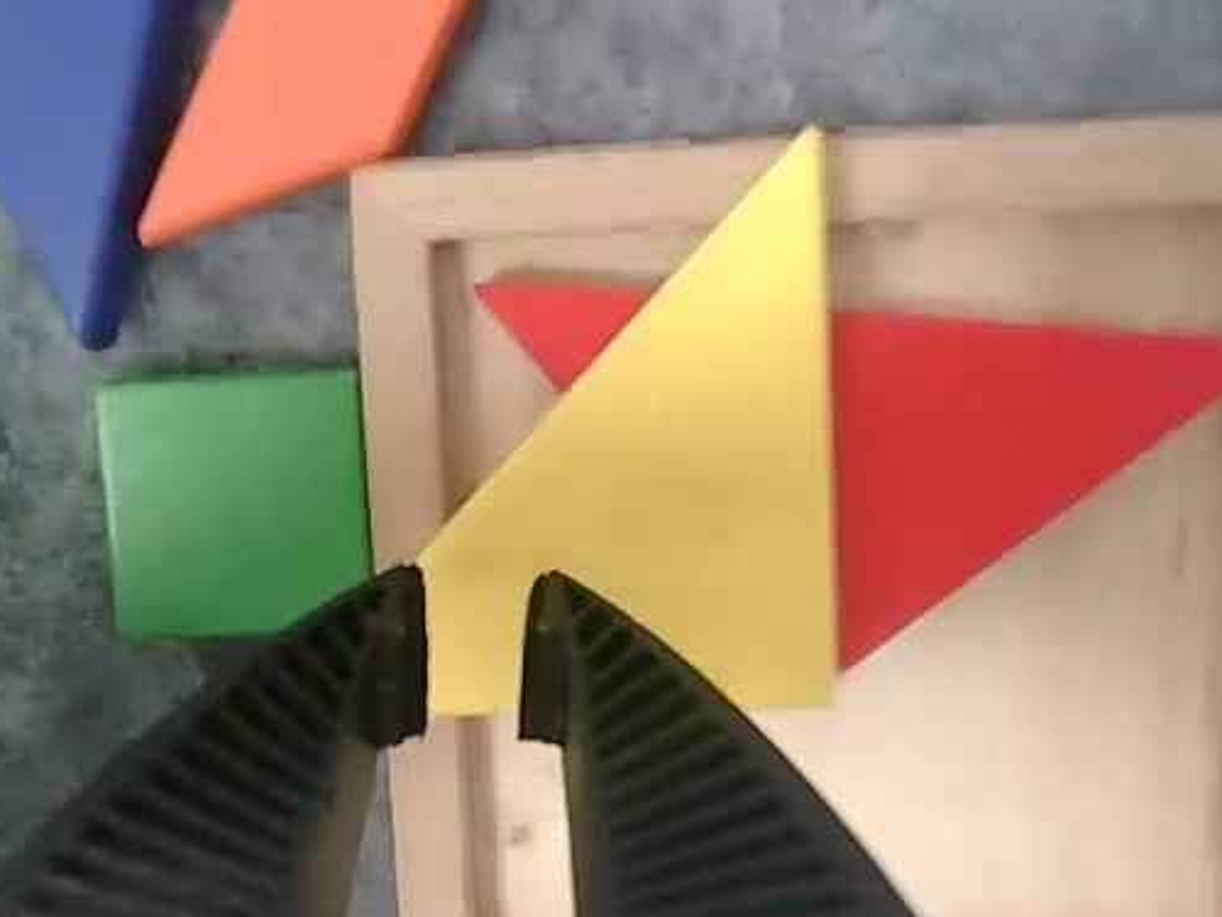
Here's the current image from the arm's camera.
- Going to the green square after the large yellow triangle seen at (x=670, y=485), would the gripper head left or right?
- Left
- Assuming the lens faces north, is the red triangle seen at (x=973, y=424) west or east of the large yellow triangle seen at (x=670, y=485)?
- East
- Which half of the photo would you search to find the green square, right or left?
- Left
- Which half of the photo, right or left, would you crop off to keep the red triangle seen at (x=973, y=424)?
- Left
